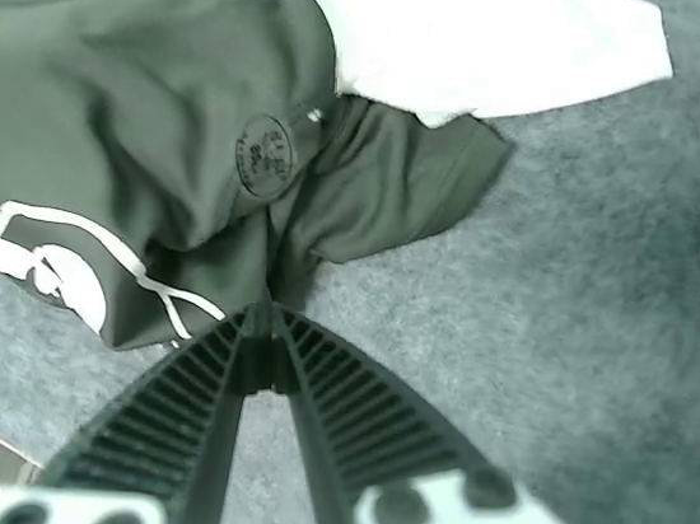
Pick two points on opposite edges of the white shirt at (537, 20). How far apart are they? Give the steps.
Actual size ≈ 14.0 cm
Endpoints: (329, 20), (661, 20)
Apparent size = 661 - 329 = 332 px
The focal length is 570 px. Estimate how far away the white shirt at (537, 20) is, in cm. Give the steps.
Distance = focal length * actual size / apparent size = 570 * 14.0 / 332 = 24.0 cm
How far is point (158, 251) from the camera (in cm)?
22.8
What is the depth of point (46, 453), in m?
0.296
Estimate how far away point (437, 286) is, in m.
0.257
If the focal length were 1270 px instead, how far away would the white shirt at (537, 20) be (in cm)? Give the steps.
Distance = focal length * actual size / apparent size = 1270 * 14.0 / 332 = 53.6 cm
